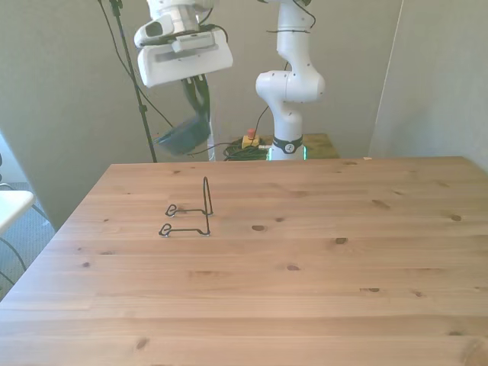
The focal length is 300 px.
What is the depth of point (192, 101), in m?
0.638
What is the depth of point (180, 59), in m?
0.602
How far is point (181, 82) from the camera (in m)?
0.622
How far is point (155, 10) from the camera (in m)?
0.567
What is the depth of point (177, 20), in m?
0.567
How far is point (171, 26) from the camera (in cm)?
56.6
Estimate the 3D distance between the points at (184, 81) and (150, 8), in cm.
14.5
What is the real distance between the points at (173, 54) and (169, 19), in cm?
6.2
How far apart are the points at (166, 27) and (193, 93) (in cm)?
12.9
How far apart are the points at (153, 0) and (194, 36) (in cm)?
9.8
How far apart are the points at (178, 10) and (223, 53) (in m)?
0.123
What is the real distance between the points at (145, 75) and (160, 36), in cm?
7.8
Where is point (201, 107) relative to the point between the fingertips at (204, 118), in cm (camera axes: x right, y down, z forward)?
-0.4, -2.1, -1.8
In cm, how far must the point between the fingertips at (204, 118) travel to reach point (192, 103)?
4.1
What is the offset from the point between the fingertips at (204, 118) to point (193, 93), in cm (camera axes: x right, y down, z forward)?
-2.0, -4.6, -3.0
